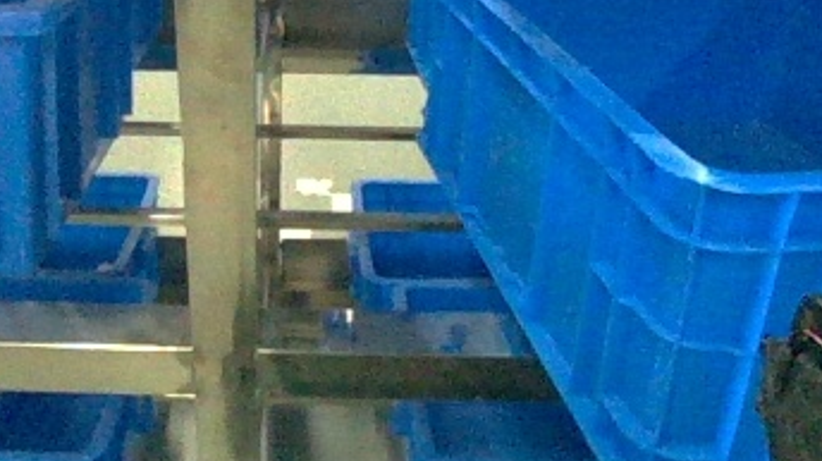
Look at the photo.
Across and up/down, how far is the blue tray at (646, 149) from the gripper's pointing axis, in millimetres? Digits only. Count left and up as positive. -128, -125
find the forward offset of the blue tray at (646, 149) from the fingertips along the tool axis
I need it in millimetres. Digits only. 239
